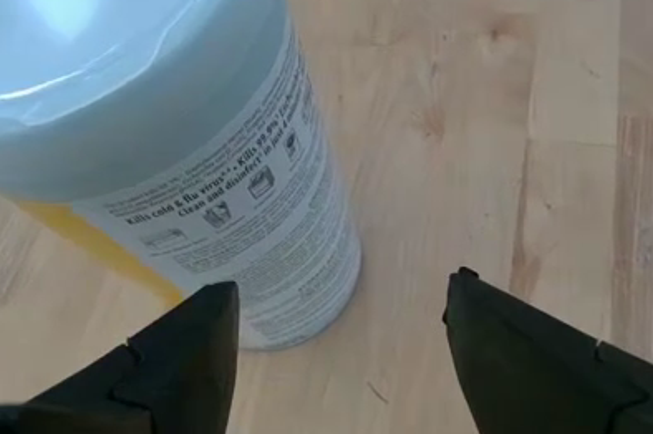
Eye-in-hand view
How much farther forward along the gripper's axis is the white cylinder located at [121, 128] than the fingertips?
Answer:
Estimated 2.0 cm.
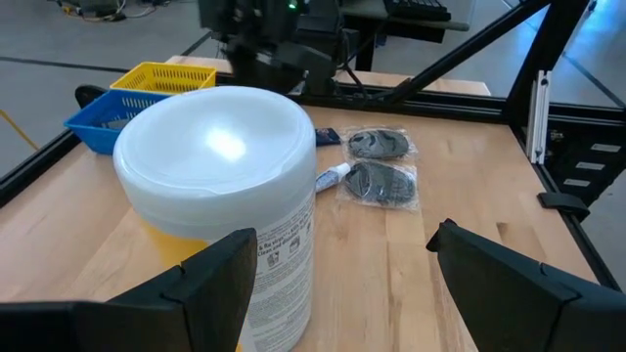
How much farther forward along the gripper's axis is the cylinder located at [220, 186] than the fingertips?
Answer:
Estimated 3.5 cm.
